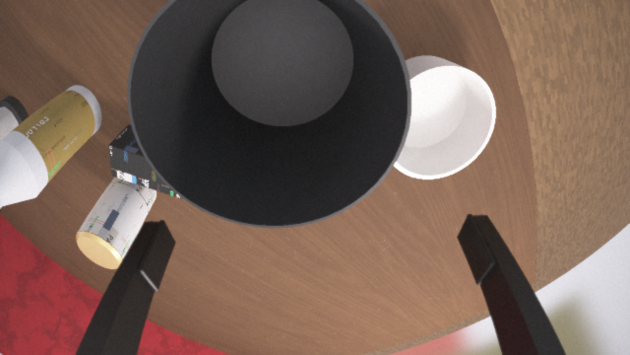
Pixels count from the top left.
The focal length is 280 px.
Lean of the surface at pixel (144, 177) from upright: 90°
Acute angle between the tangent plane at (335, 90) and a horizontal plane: 0°
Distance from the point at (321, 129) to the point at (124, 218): 23.9cm
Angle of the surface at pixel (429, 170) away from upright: 4°
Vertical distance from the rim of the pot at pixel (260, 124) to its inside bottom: 12.6cm
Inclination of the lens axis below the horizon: 52°
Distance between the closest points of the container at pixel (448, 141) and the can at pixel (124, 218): 28.5cm
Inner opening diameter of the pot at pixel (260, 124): 15.3cm
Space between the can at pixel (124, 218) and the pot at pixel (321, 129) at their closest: 15.0cm
